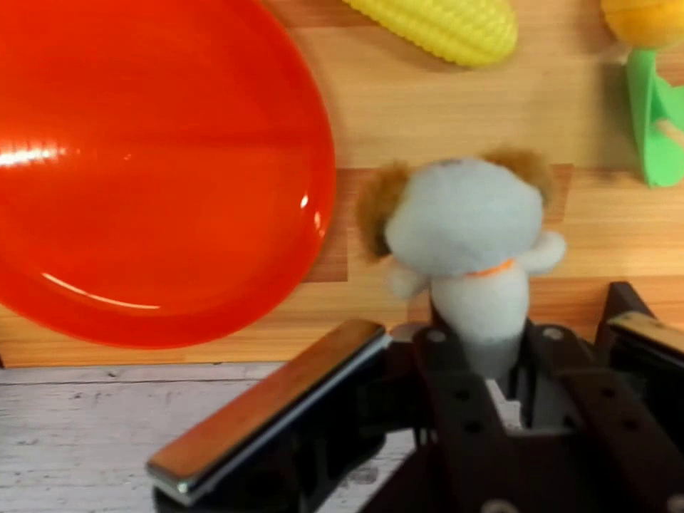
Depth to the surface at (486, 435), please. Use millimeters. Approx. 84 millimeters.
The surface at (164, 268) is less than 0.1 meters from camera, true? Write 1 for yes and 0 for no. 0
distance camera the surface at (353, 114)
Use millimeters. Approx. 241 millimeters.
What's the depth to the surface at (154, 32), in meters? Approx. 0.233 meters.
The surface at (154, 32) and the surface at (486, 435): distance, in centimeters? Approx. 22.1 centimeters.
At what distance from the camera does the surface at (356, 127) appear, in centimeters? Approx. 24.4 centimeters.
